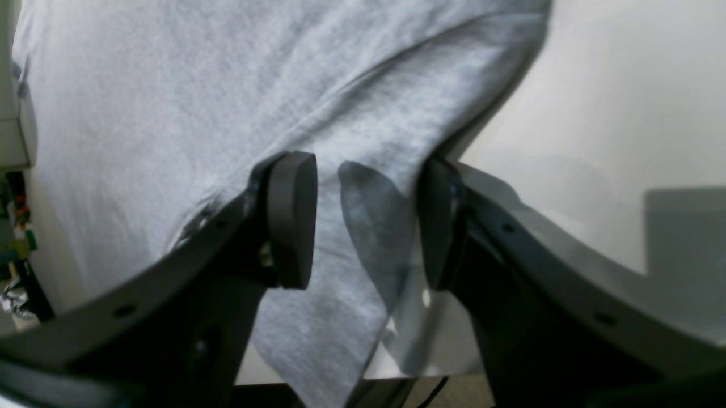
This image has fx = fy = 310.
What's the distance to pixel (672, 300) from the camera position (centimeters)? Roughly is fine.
9 cm
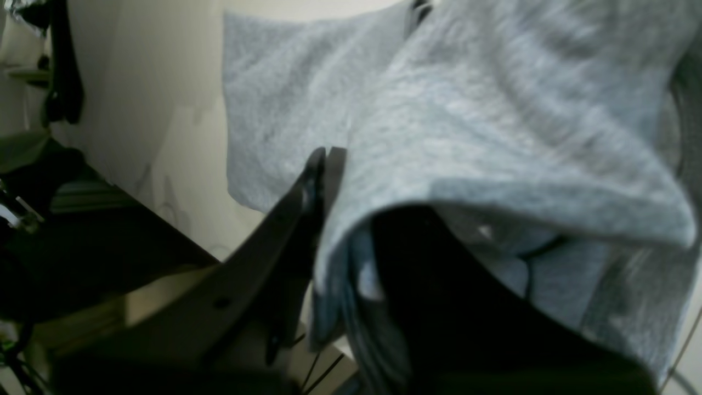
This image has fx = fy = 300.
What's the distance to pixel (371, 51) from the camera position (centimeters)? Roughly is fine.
21 cm
